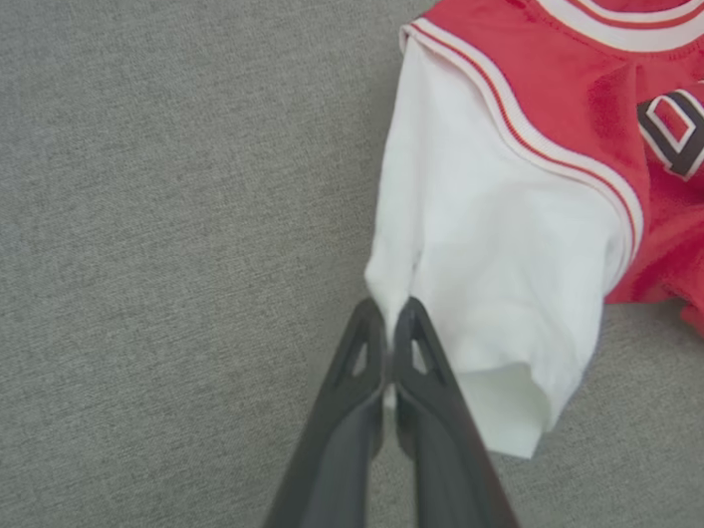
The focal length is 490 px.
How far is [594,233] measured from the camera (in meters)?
0.141

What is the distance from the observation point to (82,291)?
7.35 inches

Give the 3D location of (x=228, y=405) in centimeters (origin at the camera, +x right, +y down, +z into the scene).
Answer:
(-4.6, 5.4, 18.3)

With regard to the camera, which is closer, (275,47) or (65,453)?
(65,453)

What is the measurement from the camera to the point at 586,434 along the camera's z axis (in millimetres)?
193

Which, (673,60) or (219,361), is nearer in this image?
(219,361)

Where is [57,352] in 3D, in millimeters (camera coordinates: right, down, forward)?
(-110, 33, 182)

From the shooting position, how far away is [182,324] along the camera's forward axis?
18.7cm

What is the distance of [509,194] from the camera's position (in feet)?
0.485

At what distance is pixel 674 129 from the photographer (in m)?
0.181

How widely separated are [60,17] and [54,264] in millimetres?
112

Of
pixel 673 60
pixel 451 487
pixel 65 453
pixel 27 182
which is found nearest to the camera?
pixel 451 487

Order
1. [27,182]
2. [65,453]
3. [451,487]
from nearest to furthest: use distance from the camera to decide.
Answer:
[451,487]
[65,453]
[27,182]

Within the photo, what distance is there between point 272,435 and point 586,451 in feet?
0.418

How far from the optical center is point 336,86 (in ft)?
0.702

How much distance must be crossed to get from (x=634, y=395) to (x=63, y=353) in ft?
0.749

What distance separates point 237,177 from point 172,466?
11.4cm

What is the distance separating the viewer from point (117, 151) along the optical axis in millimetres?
200

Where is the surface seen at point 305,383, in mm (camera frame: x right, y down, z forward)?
(-18, 46, 187)

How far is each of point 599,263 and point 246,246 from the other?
0.418ft

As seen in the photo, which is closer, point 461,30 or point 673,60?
point 461,30

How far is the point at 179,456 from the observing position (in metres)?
0.178

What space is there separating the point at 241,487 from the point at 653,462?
16.9cm
